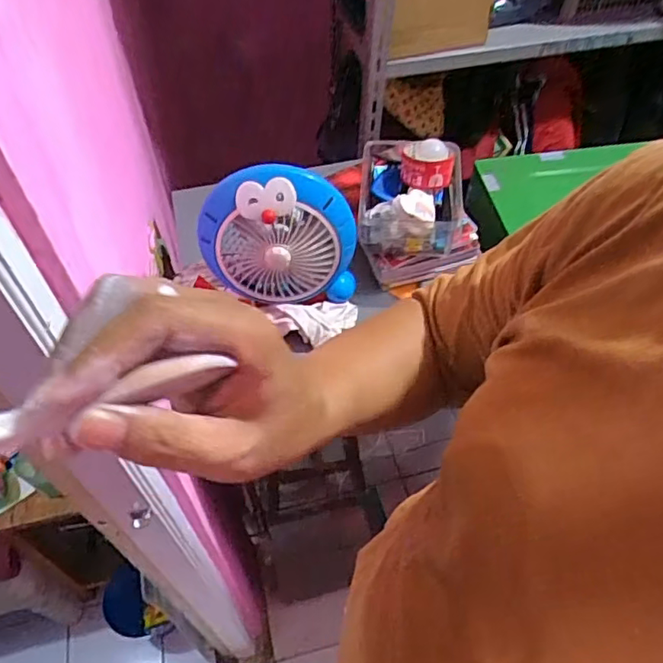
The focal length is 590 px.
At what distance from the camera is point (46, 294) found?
0.51 metres

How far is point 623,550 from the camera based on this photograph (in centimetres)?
24.2

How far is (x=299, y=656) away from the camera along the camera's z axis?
1990 millimetres

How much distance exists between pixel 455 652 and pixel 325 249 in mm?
649

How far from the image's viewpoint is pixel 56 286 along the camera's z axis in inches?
20.41

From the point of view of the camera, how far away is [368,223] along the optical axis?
3.106ft

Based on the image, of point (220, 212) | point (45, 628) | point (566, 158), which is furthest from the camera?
point (45, 628)

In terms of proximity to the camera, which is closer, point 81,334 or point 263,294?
point 81,334

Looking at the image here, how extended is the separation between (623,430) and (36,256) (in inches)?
17.85

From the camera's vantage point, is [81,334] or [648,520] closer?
[81,334]

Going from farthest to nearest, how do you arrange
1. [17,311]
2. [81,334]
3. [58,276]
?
[58,276]
[17,311]
[81,334]

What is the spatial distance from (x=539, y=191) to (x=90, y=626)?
189.5cm

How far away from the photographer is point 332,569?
202.0 cm

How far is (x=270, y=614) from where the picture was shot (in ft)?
6.45

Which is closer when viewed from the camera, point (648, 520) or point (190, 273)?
point (648, 520)

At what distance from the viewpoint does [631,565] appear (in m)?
0.24

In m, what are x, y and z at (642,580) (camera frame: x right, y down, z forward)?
(0.123, 0.099, 0.235)

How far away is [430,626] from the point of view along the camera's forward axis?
0.37 meters

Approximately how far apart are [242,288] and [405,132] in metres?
0.90

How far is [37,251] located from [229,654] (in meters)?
1.82

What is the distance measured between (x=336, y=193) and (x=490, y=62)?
30.36 inches

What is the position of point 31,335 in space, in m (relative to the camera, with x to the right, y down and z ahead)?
(-0.248, 0.003, 0.488)

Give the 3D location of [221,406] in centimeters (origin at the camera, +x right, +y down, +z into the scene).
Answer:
(-4.5, 3.1, 24.4)
